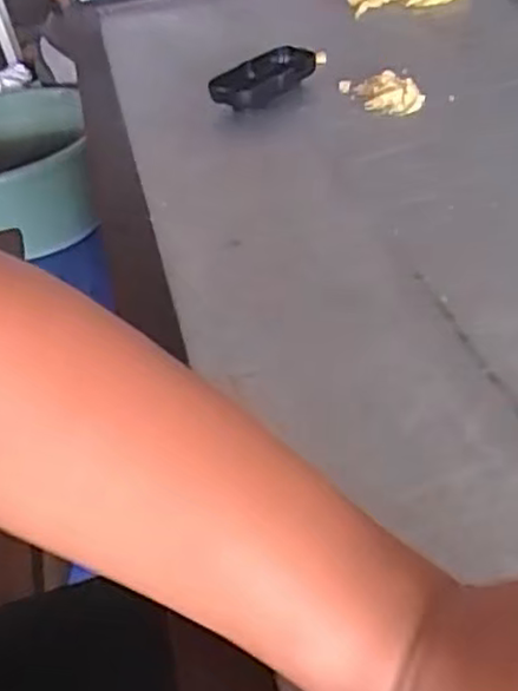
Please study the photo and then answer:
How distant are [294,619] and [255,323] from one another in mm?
241

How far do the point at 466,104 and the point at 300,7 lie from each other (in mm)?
372

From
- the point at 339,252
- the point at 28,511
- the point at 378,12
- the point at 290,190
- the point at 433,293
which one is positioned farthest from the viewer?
the point at 378,12

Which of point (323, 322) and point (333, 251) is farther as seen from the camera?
point (333, 251)

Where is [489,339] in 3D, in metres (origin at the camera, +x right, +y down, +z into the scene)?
(0.132, -0.004, 0.415)

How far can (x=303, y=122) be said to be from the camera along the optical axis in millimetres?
680

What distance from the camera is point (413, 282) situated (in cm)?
46.1

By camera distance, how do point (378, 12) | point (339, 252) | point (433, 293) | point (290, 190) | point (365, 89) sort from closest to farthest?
point (433, 293)
point (339, 252)
point (290, 190)
point (365, 89)
point (378, 12)

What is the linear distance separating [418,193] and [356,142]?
0.383 ft

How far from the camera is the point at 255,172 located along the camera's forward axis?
606mm

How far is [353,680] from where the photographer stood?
24.9 cm

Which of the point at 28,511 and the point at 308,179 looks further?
the point at 308,179

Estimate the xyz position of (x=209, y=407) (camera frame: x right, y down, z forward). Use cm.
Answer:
(-1.9, 2.3, 29.2)

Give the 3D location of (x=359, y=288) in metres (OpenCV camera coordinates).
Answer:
(0.065, -0.037, 0.474)

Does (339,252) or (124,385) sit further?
(339,252)

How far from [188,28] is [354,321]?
65.8cm

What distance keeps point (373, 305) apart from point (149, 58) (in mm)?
630

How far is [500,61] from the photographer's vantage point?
28.23 inches

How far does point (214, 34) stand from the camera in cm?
93.3

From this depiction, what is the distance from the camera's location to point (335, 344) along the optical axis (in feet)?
1.444

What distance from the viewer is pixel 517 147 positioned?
0.552m

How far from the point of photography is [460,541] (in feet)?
1.096

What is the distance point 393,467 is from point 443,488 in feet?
0.087
